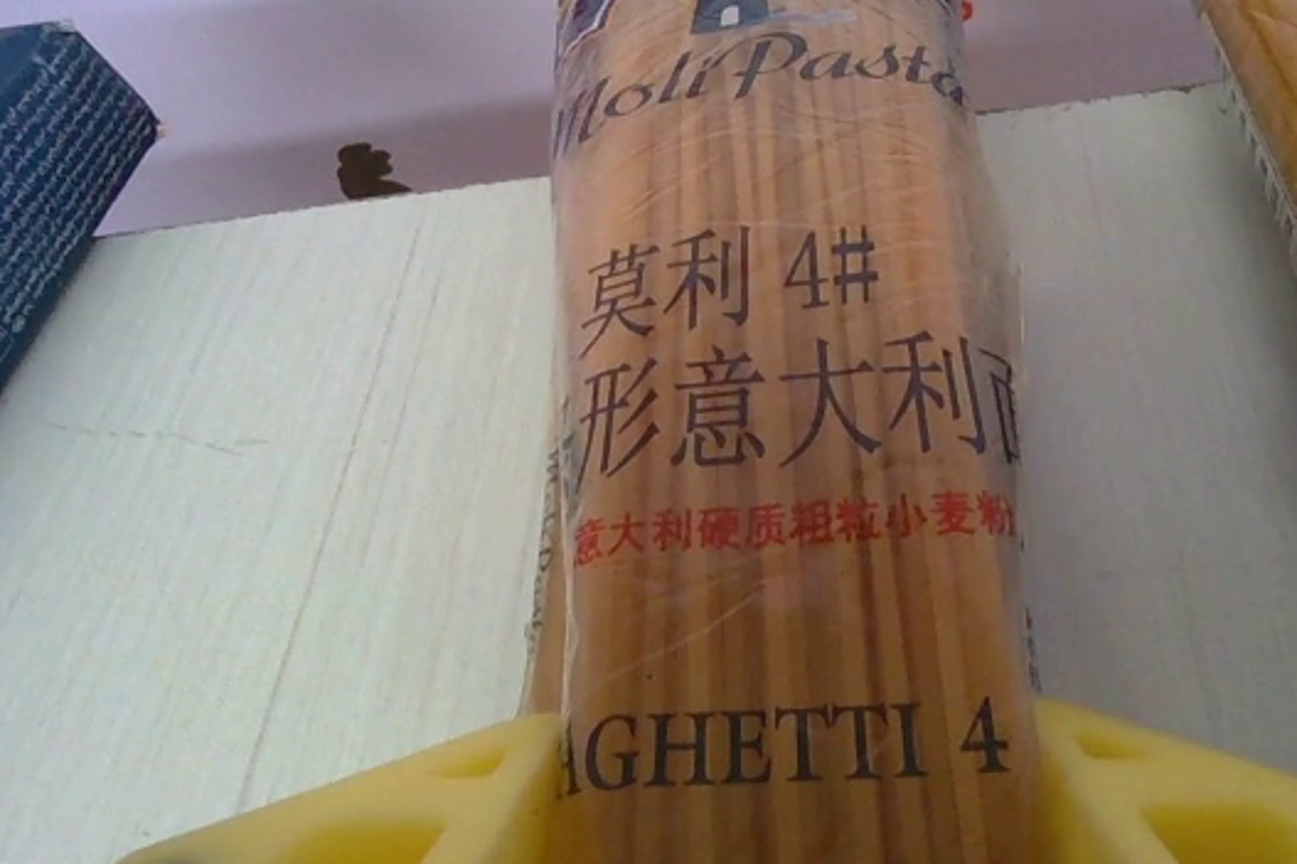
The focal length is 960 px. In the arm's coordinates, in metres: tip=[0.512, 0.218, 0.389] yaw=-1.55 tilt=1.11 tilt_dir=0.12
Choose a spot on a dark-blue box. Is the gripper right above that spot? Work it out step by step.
Dark-blue box: at (67, 129)
Going straight down, the gripper lands at: (790, 751)
Error right in the image ≈ -0.149 m
Error up in the image ≈ 0.135 m
Image right, in the arm's axes = (cos(yaw), sin(yaw)) = (cos(-1.55), sin(-1.55)) = (0.021, -1.000)
Image up, in the arm's axes = (-sin(yaw), cos(yaw)) = (1.000, 0.021)
Move = error right * image right + error up * image up = -0.149 * (0.021, -1.000) + 0.135 * (1.000, 0.021) = (0.132, 0.152) m
Goal = tip + move = (0.512, 0.218) + (0.132, 0.152) = (0.644, 0.370) m
Distance to move = sqrt(0.132^2 + 0.152^2) = 0.201 m
Lined up (within 0.02 m)? 0.201 >= 0.02, so no
